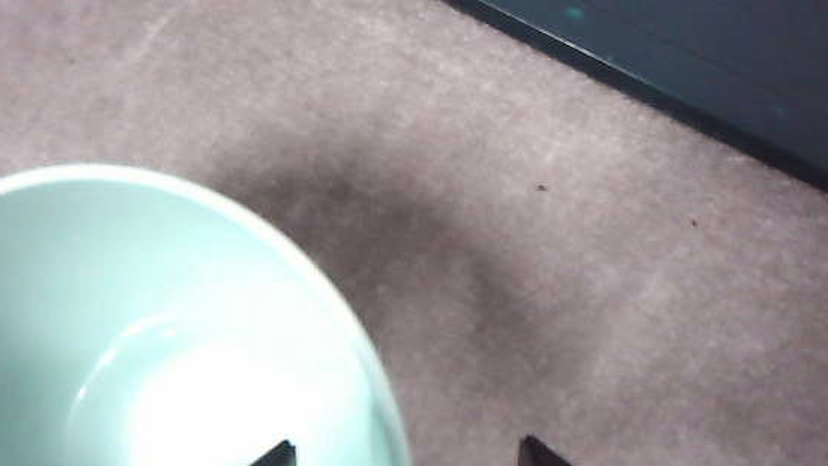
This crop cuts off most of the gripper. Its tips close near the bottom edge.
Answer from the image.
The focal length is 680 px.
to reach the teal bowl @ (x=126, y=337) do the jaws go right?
no
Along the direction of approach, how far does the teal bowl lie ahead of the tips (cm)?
approx. 4.4 cm
